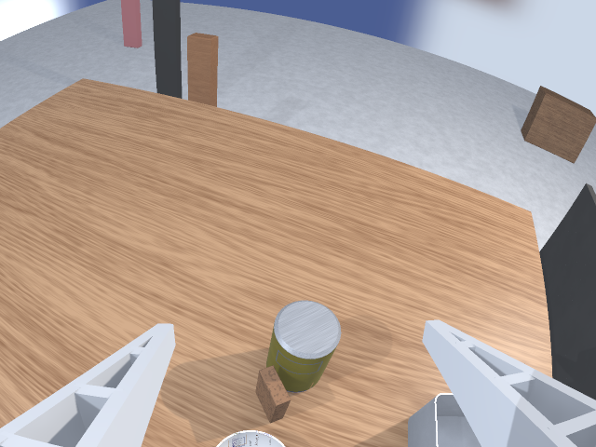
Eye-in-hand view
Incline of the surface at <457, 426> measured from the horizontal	0 degrees
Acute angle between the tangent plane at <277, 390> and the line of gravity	90 degrees
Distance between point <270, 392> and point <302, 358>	5 centimetres
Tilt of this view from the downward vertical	47 degrees
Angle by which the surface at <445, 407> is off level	90 degrees
